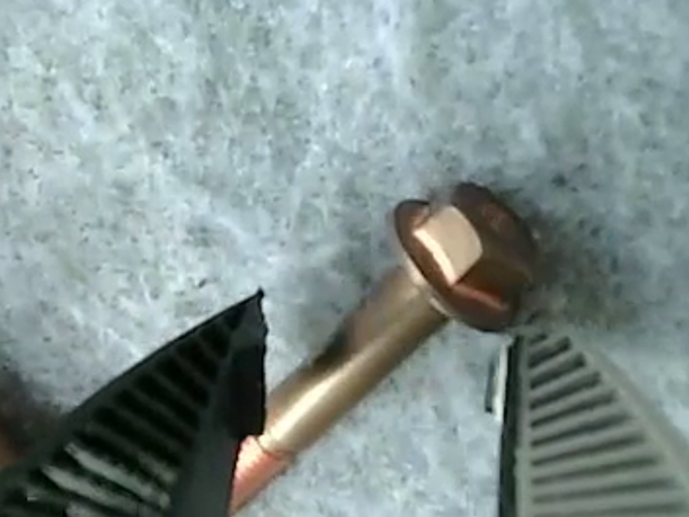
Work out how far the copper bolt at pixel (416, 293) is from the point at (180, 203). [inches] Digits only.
1.4
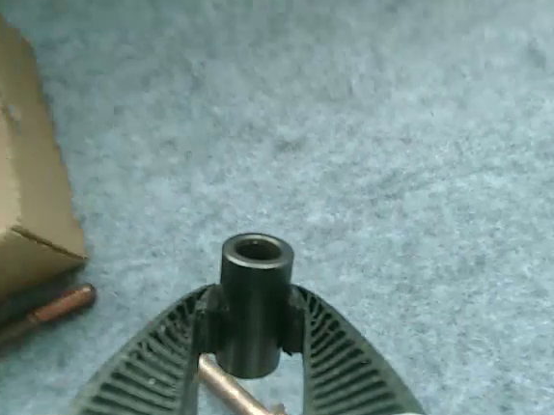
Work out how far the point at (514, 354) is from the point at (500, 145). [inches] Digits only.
3.6
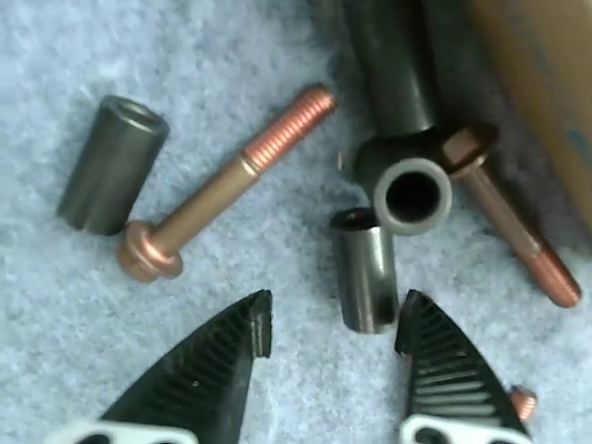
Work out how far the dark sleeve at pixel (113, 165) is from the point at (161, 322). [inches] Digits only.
2.3
